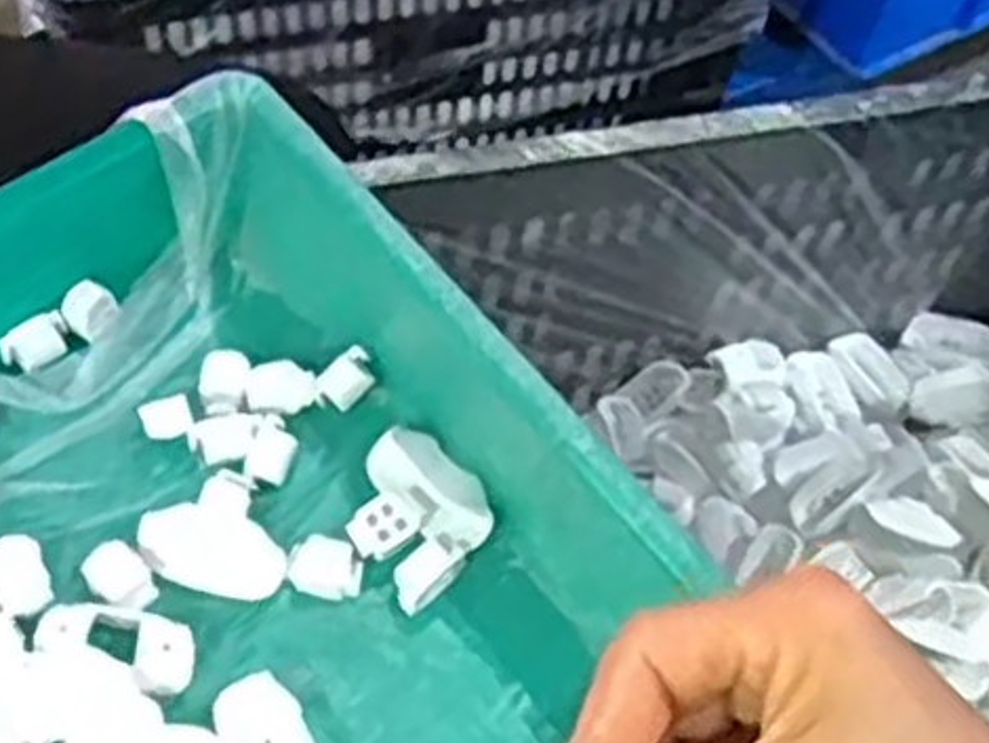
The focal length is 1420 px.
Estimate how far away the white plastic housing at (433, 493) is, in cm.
52.3
